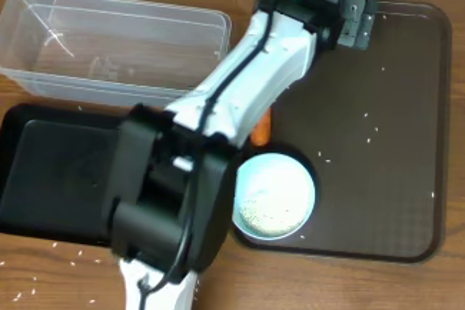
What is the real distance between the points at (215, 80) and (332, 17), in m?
0.165
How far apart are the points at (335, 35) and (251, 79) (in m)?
0.150
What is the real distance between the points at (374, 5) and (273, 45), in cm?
27.9
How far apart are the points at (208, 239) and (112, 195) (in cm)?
8.4
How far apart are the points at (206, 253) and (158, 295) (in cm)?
6.8
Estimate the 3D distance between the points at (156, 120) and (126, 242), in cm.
10.6
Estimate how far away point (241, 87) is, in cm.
55.1
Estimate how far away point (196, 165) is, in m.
0.490
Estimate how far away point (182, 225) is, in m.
0.507
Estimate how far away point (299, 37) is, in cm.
61.0
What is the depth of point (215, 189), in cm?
49.0
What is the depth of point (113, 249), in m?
0.543
